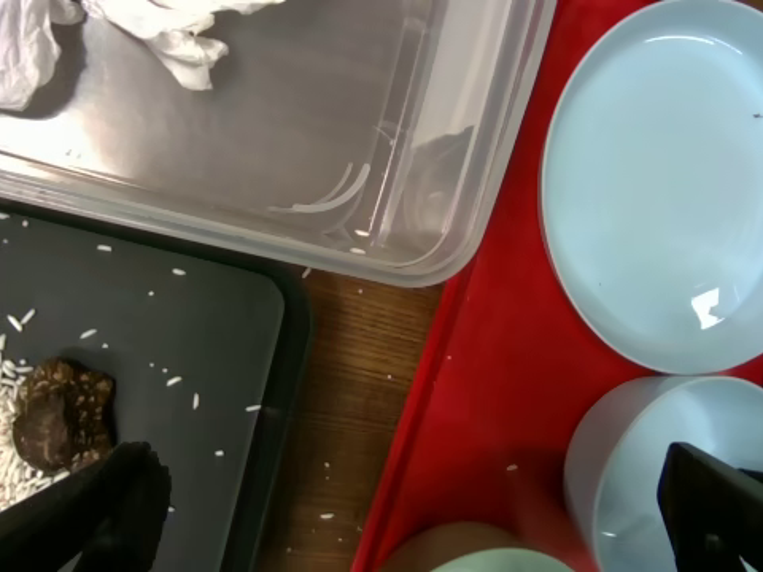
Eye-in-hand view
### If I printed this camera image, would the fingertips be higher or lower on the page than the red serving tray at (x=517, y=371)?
lower

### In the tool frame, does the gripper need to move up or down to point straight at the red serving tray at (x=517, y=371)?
down

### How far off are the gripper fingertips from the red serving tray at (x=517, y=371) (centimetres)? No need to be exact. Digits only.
17

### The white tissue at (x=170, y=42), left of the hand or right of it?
left

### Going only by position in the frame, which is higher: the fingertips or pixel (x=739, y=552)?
the fingertips

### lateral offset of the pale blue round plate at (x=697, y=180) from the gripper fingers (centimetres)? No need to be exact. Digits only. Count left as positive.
-15

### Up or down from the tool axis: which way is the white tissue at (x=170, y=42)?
up

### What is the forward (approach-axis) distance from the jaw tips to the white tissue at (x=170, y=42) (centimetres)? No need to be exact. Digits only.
14

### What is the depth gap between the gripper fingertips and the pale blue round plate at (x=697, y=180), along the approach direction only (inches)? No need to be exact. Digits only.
8

